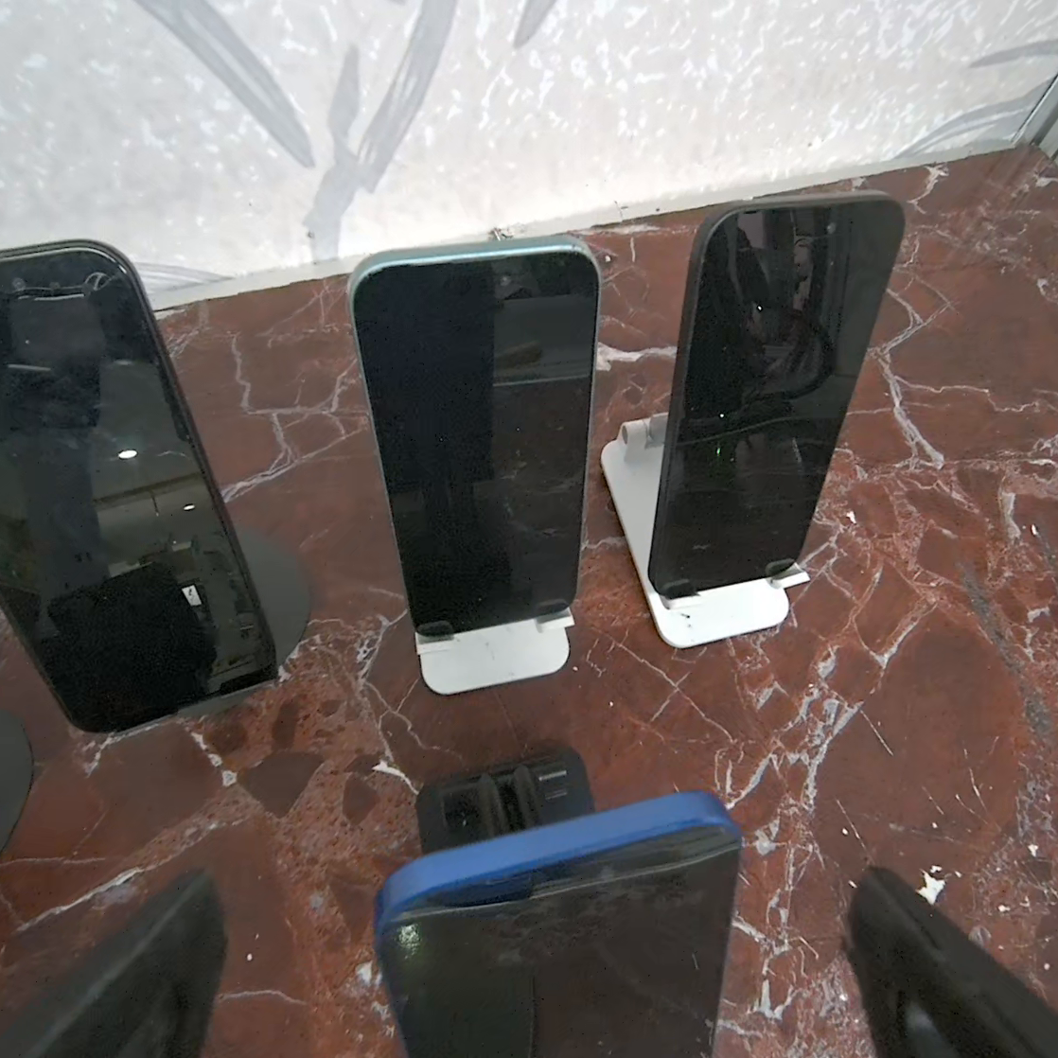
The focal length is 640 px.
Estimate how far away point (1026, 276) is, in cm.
44.6
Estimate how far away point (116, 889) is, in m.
0.240
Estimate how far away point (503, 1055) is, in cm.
13.7
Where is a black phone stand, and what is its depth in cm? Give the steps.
Location: (531, 793)
Opposite edges: (417, 819), (587, 779)
Size in pixels = √((587 − 417)² + (819 − 779)²) = 175 px
Actual size ≈ 7.0 cm
Depth = focal length × actual size ÷ size in pixels = 640 × 7.0 ÷ 175 = 25.6 cm
